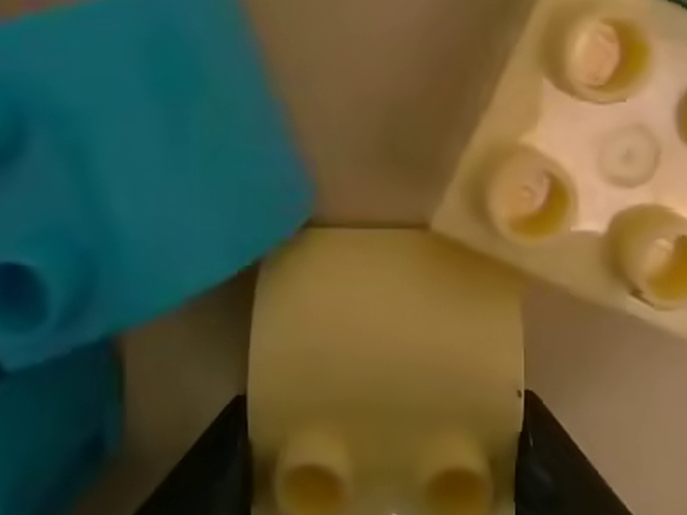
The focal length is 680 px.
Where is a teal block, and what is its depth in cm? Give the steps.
Location: (92, 151)
Edges: (38, 15), (159, 312)
Size in pixels = sqrt((159 - 38)^2 + (312 - 15)^2) = 321 px
True size ≈ 3.1 cm
Depth = focal length * true size / size in pixels = 680 * 3.1 / 321 = 6.6 cm
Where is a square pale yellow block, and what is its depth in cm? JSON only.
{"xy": [658, 165], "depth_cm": 7.1}
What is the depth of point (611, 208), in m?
0.073
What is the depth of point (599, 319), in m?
0.095
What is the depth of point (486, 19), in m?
0.088
